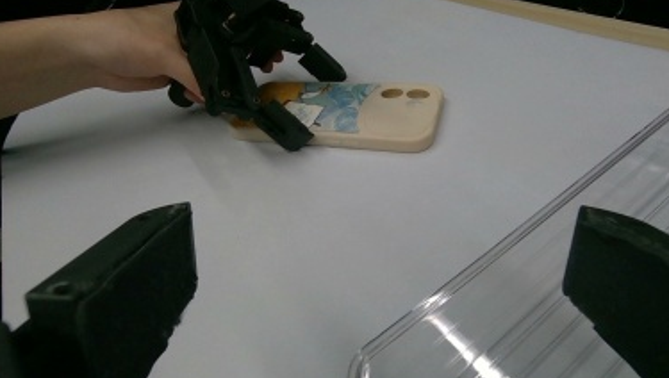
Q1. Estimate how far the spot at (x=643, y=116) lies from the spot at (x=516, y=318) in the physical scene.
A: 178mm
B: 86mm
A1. A

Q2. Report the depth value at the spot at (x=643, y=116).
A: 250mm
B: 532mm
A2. A

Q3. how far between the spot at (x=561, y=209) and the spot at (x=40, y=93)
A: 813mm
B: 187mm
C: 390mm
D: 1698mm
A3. C

